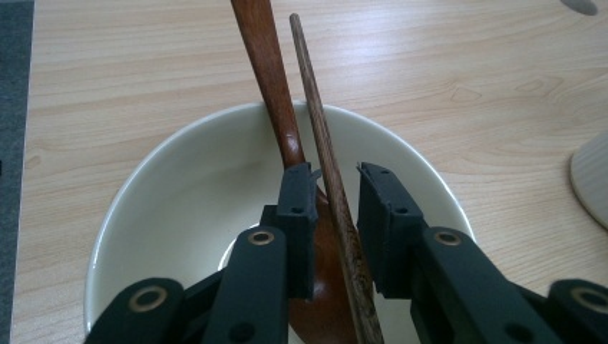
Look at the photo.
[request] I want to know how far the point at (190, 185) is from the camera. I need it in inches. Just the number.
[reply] 4.8
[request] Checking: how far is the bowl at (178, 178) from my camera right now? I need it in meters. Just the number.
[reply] 0.115
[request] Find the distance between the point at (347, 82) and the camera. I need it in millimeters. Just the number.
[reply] 239
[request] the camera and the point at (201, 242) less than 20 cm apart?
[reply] Yes.
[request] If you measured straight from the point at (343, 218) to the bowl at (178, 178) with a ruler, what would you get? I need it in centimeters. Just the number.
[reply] 6.7
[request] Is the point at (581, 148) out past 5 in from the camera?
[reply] Yes.
